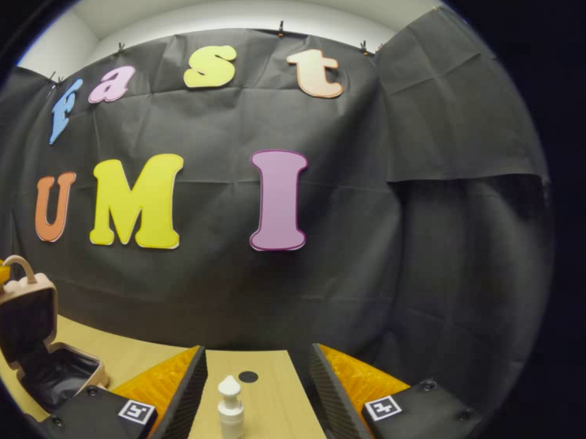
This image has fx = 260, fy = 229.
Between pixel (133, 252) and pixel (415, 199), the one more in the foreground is pixel (133, 252).
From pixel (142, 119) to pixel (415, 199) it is 0.912 meters.
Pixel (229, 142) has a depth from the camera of 0.696 meters.
